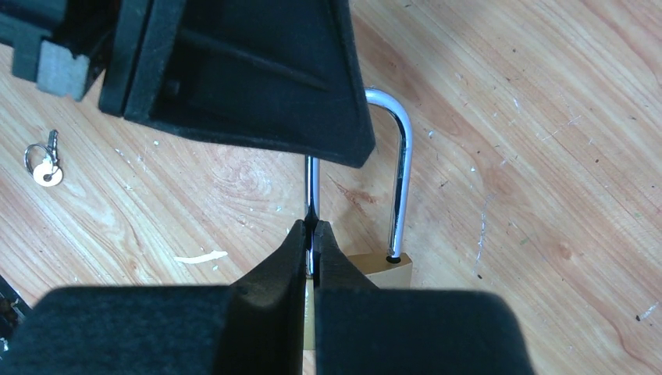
Which is the more distant of point column 397, row 224 and point column 133, row 245? Answer: point column 133, row 245
Which is the more distant of the padlock at column 382, row 270 and point column 108, row 59? Answer: the padlock at column 382, row 270
Which is the more distant of the key at column 44, row 166 and point column 510, row 255? Answer: the key at column 44, row 166
Which is the more distant of the bench at column 546, row 117 and point column 78, row 30? Answer: the bench at column 546, row 117
What is the depth value of point column 248, row 278? Report lengths in millimeters. Answer: 84 mm
How far is point column 289, row 111 from where the picture was taken? Report lengths in millimeters. Answer: 103 mm
